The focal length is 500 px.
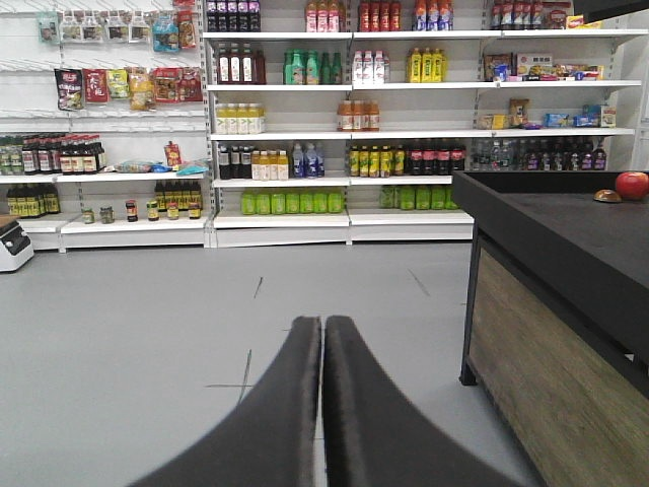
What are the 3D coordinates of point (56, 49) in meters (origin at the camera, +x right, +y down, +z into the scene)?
(-1.658, -1.119, 3.156)

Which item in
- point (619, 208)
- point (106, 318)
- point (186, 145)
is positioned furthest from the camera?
point (186, 145)

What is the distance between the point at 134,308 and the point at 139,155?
4.599 feet

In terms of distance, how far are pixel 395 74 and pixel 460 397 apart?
2.250 m

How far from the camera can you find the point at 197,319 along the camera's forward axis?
7.316 feet

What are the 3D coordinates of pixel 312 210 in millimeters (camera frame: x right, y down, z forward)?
(-64, -118, 3348)

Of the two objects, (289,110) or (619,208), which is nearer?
(619,208)

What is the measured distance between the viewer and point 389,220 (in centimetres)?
322.7

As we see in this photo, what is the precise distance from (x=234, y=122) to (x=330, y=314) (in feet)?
4.660

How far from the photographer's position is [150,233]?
3.144 meters

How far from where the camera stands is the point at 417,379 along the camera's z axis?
1767 millimetres

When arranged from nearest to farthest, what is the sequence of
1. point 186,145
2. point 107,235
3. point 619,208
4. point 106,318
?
point 619,208
point 106,318
point 107,235
point 186,145

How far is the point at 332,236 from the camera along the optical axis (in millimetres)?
3212

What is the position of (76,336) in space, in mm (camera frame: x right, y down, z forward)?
(-1009, 444, 2079)

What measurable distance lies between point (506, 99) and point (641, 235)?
239.9 cm

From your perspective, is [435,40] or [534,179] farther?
[435,40]

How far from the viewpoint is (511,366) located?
1.345 metres

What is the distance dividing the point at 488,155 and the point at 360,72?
3.319ft

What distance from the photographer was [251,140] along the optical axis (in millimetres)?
3276

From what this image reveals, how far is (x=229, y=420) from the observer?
0.238 ft

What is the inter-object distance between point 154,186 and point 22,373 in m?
1.800

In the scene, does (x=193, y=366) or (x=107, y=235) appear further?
(x=107, y=235)

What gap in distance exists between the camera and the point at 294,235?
3200 mm
